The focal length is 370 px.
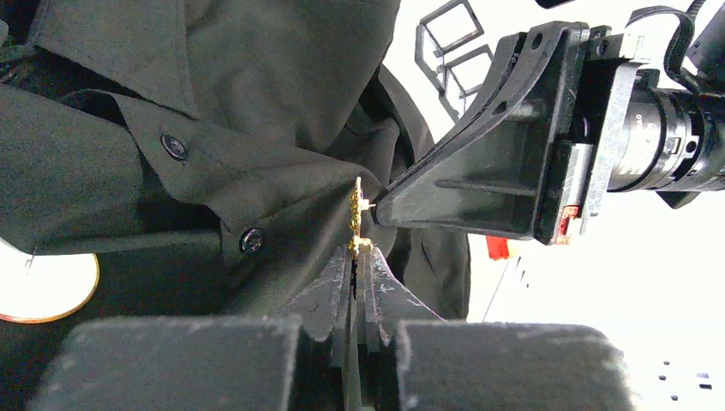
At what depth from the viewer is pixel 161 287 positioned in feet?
0.532

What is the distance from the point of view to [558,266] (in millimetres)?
697

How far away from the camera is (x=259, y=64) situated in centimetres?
22.9

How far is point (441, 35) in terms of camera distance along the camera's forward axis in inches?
22.01

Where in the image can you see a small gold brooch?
(355, 218)

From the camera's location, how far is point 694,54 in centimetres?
18.1

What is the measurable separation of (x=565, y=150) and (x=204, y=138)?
175 millimetres

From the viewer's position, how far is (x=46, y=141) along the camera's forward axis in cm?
12.7

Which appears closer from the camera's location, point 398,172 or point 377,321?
point 377,321

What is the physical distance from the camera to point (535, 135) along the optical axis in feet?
0.589

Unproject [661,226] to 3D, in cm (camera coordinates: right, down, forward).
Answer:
(48.7, 3.5, 59.1)

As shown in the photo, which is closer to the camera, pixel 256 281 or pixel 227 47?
pixel 256 281

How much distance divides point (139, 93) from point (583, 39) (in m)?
0.199

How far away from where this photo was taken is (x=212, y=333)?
0.033 metres

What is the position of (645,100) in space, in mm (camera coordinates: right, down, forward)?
(141, -52, 181)

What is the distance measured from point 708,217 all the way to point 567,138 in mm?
584

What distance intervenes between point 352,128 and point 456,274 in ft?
0.718
